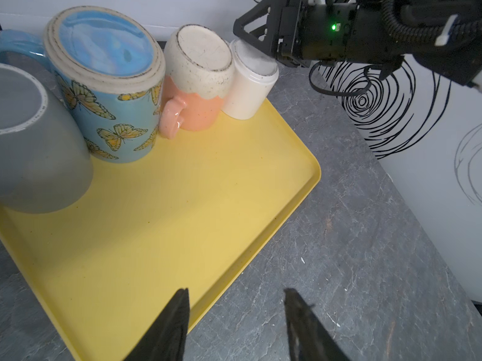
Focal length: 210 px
Prompt: Name the object, the grey mug @ (14, 144) or the cream-and-orange mug @ (199, 61), that is closer to the gripper's fingertips.
A: the cream-and-orange mug B: the grey mug
Response: B

Prompt: So to get the blue butterfly mug @ (102, 56) to the cream-and-orange mug @ (199, 61), are we moving it closer to the camera or farther from the camera?
A: farther B: closer
Response: A

Prompt: Which sideways direction should the gripper take to line up with the blue butterfly mug @ (102, 56)?
A: left B: right
Response: A

Prompt: Image-space vertical direction needed to move the grey mug @ (14, 144) onto the blue butterfly mug @ (102, 56): up or down?
A: up B: down
Response: A

